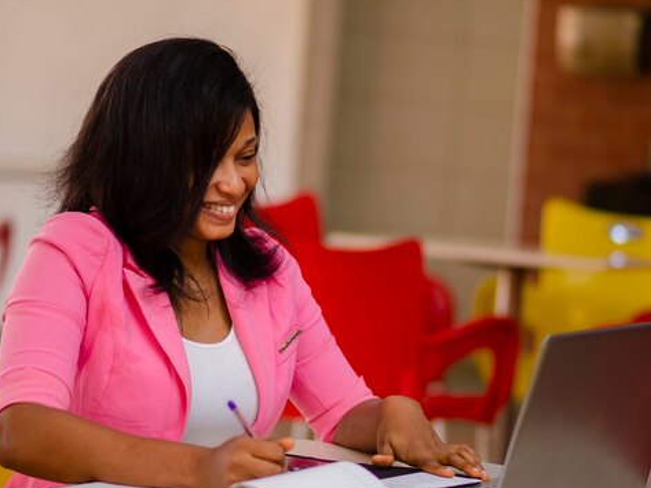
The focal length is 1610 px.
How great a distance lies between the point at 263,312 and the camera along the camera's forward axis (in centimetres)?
240

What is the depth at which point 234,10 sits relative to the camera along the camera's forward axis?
324 inches

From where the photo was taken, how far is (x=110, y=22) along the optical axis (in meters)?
8.36

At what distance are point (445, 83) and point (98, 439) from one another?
6.75 meters

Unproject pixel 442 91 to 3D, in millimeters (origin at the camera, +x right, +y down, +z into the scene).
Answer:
(620, -810, 8545)

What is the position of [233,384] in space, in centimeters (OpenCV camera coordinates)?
(-13, 20, 229)

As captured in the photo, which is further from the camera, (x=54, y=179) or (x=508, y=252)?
(x=508, y=252)

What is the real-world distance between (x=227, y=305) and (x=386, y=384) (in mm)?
1912

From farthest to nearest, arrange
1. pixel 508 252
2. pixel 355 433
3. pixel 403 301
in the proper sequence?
pixel 508 252, pixel 403 301, pixel 355 433

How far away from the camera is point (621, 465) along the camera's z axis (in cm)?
202

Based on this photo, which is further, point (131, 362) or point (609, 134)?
point (609, 134)

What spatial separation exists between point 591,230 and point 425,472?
4051 mm

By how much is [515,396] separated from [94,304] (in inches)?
164

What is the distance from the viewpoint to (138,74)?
228cm

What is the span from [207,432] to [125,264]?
0.87 ft

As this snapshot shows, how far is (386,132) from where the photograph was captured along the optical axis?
28.1 ft

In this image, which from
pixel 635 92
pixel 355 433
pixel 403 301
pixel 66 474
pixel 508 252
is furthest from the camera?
pixel 635 92

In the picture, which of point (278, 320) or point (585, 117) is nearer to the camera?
point (278, 320)

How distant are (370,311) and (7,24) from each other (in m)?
4.81

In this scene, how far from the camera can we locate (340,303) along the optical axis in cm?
417

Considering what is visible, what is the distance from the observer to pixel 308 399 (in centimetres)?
249

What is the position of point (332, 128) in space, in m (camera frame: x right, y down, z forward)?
(0.04, -0.61, 8.51)

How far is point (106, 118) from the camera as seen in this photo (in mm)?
2297
